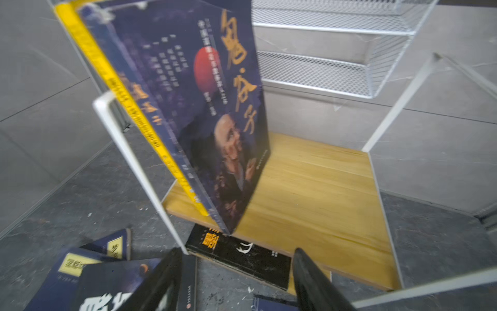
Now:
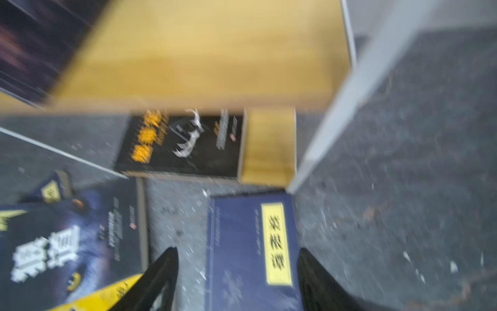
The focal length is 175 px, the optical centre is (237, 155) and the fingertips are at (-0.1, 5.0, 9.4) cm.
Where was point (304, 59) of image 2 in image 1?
[365, 258]
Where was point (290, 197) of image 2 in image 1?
out of view
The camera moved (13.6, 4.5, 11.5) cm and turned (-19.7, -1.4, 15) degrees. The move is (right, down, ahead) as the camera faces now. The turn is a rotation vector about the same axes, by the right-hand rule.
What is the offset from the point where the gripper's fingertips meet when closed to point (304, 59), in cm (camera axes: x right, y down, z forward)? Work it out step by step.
Match in image 1: (365, 258)
Lens distortion: small, but non-square pixels can throw off triangulation
Depth by eye ~ 9.4 cm
Right of the camera ~ 3.6 cm
Down from the camera ~ -4.9 cm
From the fingertips = (right, down, depth) - fingertips = (3.6, -4.9, 9.4) - (-0.1, 5.0, 9.4) = (3.7, -9.9, 0.0) cm
Between the fingers? no
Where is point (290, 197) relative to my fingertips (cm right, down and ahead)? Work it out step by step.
Match in image 1: out of view, so can't triangulate
Depth by eye ~ 25.3 cm
Right of the camera ~ 7.8 cm
Down from the camera ~ 5.6 cm
From the fingertips = (right, down, depth) - fingertips = (7.8, 5.6, 25.3) - (-0.1, 5.0, 9.4) = (7.9, 0.6, 15.9) cm
Between the fingers? no
